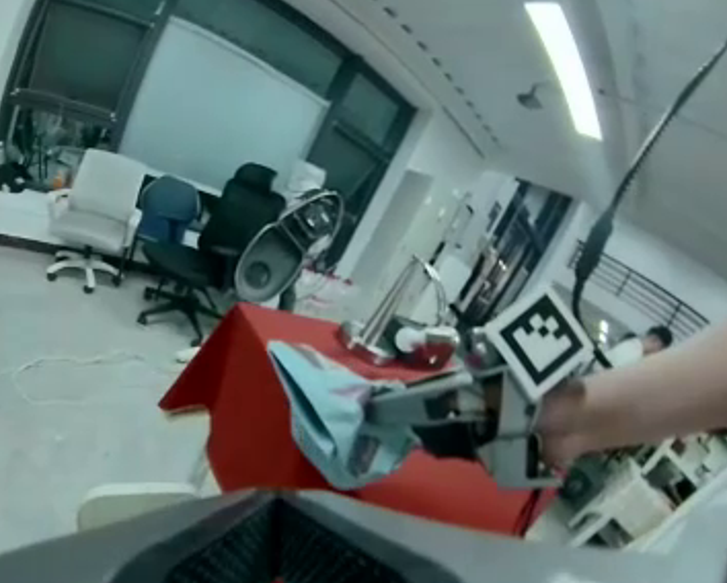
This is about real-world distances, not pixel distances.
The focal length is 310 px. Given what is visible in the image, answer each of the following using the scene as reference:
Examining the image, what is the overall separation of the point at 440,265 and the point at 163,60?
3338 millimetres

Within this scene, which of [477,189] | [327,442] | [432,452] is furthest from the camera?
[477,189]

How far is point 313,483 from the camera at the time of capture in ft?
1.099

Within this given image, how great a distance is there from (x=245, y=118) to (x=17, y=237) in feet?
6.805

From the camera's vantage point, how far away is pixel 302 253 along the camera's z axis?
1.765 m

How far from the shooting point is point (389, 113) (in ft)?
11.221

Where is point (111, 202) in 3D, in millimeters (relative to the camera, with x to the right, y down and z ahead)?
(-1628, -676, 1621)

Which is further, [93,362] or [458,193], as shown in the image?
[458,193]

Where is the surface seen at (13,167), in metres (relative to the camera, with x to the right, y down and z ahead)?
(-2.366, -1.046, 1.265)

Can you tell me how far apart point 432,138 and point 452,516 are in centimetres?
372.9

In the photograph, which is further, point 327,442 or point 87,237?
point 87,237

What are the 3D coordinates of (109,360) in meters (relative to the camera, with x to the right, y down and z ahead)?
(-1.162, 0.299, 1.092)

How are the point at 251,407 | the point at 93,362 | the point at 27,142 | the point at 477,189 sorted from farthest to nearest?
1. the point at 477,189
2. the point at 27,142
3. the point at 93,362
4. the point at 251,407

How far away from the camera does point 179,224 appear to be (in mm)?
1728

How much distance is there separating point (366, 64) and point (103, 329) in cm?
333.3

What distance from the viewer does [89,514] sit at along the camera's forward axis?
230 mm

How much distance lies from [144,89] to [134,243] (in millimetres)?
1223

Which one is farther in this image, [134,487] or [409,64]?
[409,64]

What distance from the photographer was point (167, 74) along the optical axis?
73.14 inches

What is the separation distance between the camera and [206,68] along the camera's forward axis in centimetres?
204.2

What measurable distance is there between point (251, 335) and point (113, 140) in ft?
7.864

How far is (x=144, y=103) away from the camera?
1828mm

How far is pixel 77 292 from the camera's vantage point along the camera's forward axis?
53.27 inches
